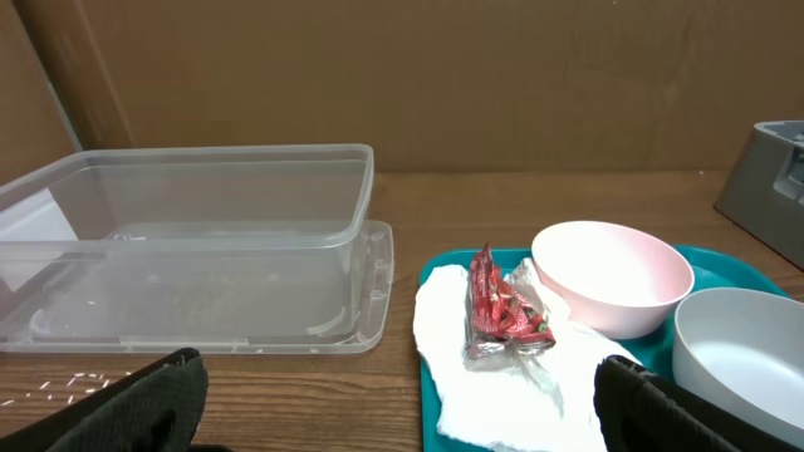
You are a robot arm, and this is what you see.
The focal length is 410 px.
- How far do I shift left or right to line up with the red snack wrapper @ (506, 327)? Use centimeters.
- Right: 7.6cm.
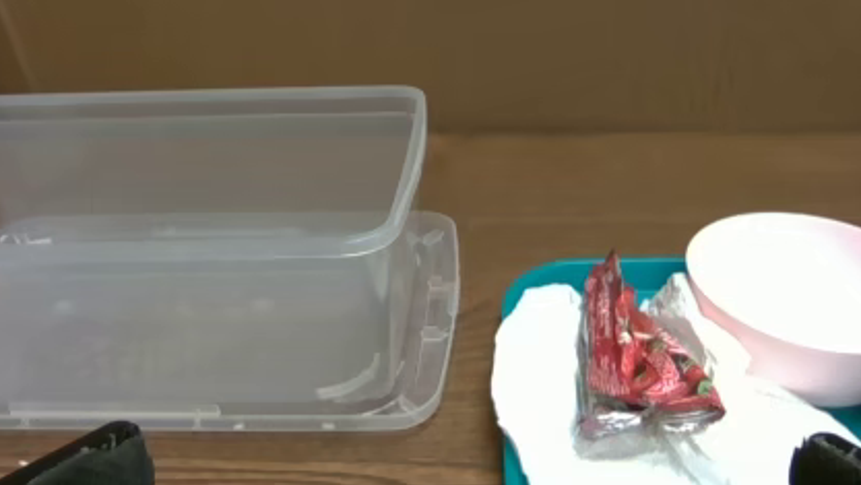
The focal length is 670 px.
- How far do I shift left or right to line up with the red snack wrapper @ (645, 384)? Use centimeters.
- Right: 7.7cm.
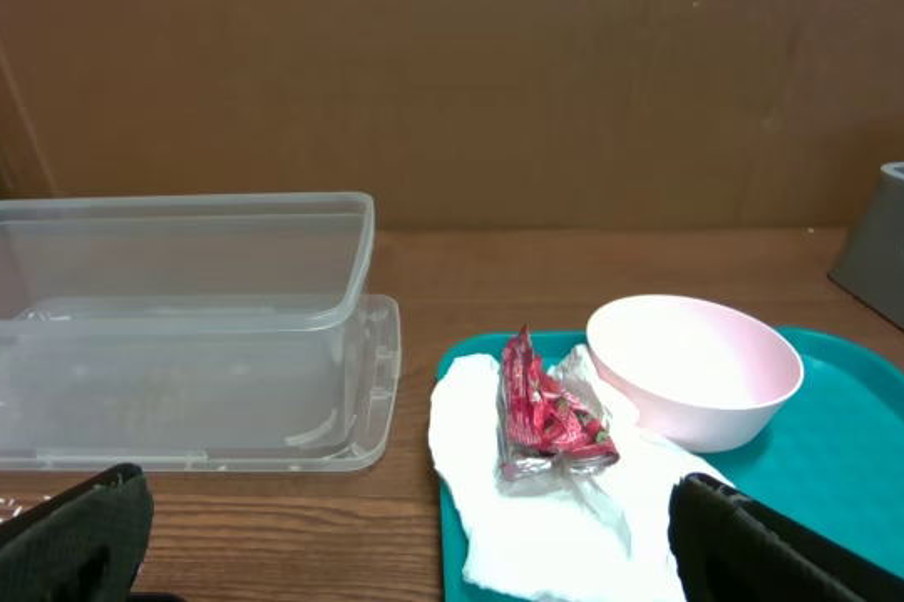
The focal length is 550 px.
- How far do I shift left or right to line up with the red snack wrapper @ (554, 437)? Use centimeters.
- Right: 7.7cm.
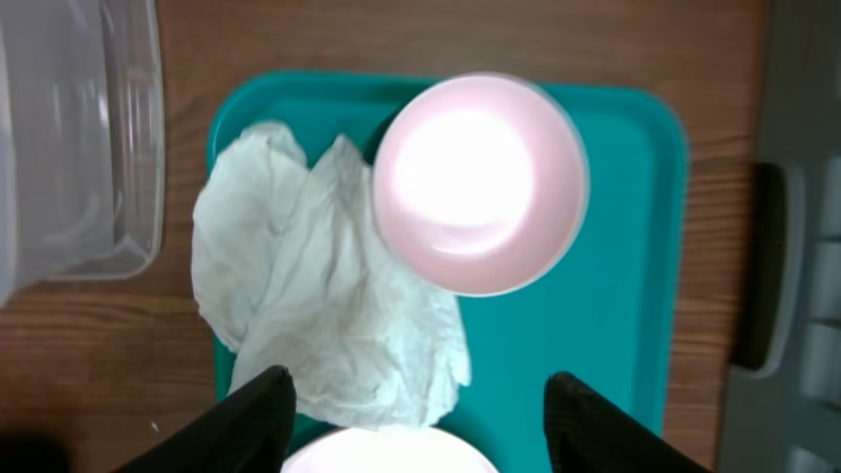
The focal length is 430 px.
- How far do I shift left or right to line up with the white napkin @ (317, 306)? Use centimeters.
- Left: 6.3cm.
